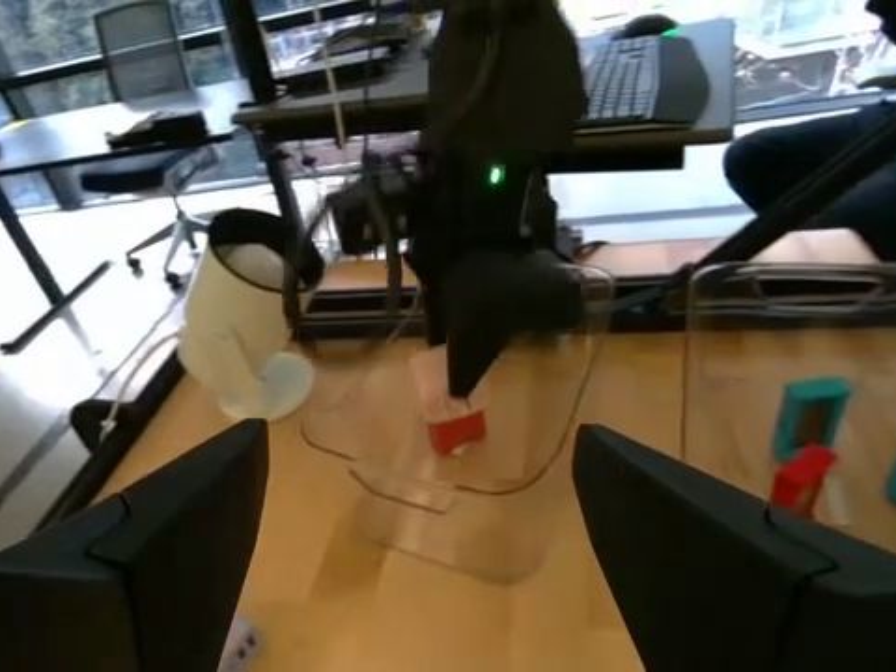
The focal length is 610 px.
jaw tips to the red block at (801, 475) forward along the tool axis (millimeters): 213
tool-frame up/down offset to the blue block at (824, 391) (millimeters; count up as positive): -113
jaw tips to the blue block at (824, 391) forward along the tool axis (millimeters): 271
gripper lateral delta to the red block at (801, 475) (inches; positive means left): -9.9
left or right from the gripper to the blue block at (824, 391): right
